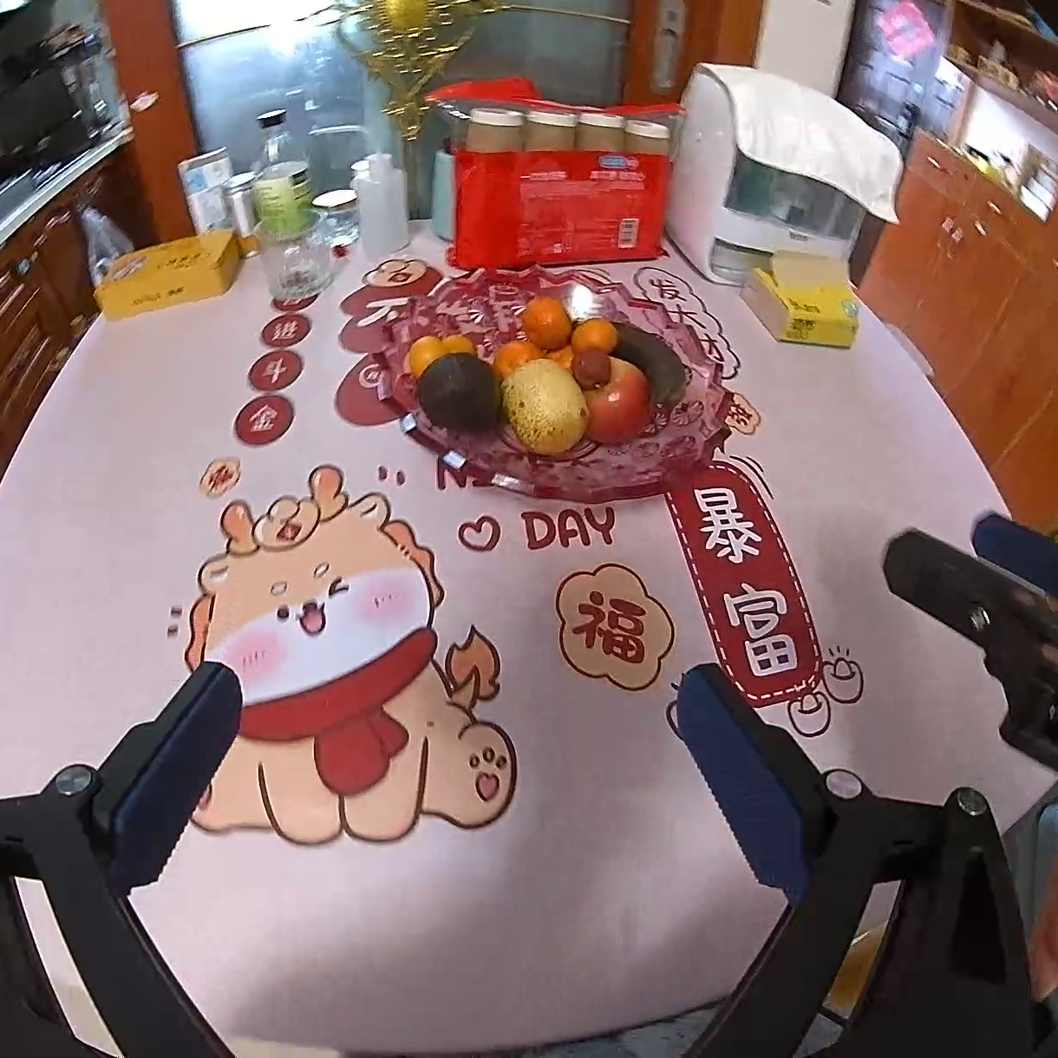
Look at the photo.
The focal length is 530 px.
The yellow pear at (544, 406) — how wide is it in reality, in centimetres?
5.9 centimetres

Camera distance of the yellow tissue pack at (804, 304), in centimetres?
49.7 centimetres

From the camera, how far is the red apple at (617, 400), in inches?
15.0 inches

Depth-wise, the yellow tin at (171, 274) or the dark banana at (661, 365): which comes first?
the dark banana

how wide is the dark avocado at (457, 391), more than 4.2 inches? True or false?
false

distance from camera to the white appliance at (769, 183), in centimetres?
46.5 centimetres

